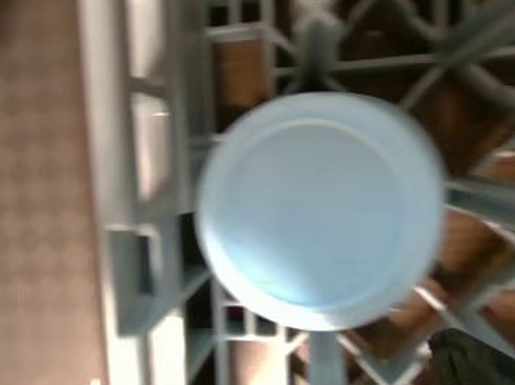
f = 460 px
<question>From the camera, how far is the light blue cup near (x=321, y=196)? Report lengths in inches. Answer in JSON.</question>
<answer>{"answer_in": 4.1}</answer>
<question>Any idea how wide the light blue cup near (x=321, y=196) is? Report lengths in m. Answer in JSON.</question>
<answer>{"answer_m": 0.055}</answer>
